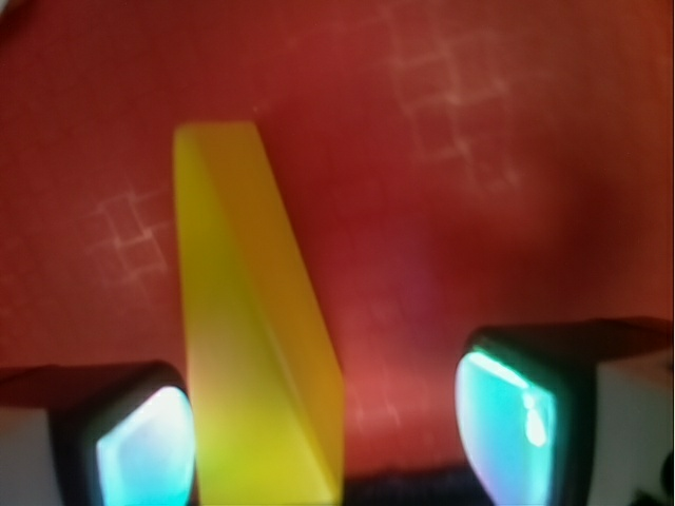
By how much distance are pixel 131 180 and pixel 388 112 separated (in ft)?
0.173

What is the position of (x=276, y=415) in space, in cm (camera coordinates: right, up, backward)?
(-0.7, -2.7, -5.8)

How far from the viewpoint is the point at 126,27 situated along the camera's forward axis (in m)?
0.061

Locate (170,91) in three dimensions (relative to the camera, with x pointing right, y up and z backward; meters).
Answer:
(-0.028, 0.032, -0.064)

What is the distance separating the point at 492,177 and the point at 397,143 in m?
0.019

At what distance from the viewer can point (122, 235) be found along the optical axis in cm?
7.4

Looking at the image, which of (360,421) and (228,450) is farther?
(360,421)

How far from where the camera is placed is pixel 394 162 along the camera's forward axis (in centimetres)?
6.4

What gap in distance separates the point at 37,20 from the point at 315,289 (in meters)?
0.079

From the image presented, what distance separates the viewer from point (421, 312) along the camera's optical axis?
0.239 feet

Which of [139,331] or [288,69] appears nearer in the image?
[288,69]

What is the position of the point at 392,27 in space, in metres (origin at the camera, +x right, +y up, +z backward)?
(0.012, 0.039, -0.056)

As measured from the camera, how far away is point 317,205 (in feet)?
0.223

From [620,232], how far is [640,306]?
1.8cm

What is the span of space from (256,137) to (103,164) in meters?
0.033

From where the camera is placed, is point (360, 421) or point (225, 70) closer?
point (225, 70)

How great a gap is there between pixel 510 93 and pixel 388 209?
2.9 cm

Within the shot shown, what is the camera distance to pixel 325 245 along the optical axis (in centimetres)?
7.0

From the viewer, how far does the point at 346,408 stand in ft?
0.267

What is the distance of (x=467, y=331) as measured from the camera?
7.3cm

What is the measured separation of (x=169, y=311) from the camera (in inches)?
3.10
